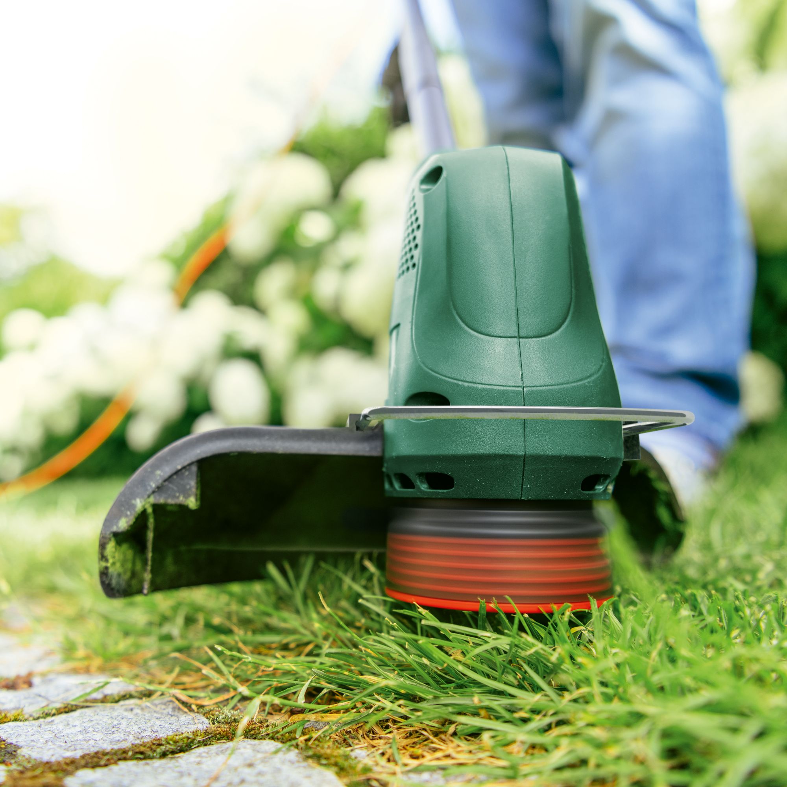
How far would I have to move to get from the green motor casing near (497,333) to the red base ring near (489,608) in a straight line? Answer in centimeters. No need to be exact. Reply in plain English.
Best guess: 11 centimeters.
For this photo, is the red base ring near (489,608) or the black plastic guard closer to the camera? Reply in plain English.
Looks like the red base ring.
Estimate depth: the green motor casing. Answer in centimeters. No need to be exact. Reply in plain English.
It's roughly 45 centimeters from the lens.
